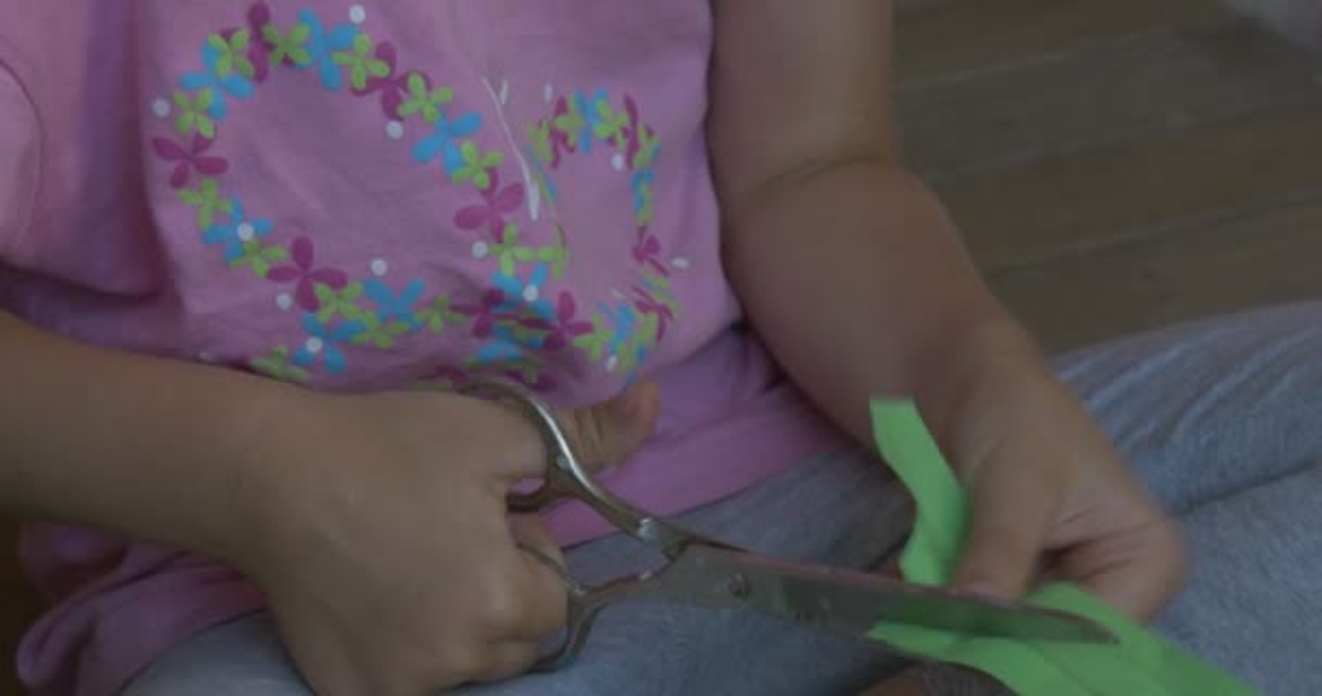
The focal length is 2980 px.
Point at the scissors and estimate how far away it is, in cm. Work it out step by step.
Location: (751, 570)
Edges: (509, 505), (1110, 642)
Size in pixels = sqrt((1110 - 509)**2 + (642 - 505)**2) = 616 px
Real size ~ 15.5 cm
Depth = focal length * real size / size in pixels = 2980 * 15.5 / 616 = 75.0 cm
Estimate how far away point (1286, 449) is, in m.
0.896
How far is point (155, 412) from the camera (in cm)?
80.1
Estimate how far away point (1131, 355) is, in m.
0.934
